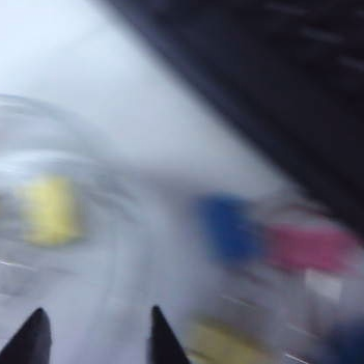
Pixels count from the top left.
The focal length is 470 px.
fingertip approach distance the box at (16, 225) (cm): 8
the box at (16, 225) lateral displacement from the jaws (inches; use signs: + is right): -2
